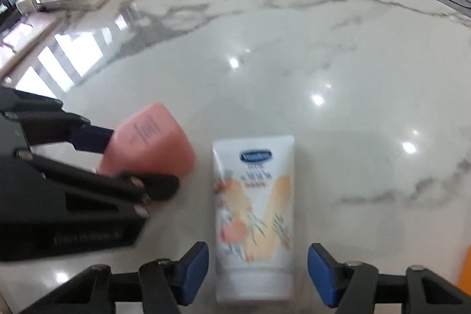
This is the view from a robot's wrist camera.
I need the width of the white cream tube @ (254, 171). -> 41 millimetres
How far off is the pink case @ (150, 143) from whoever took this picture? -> 170 millimetres
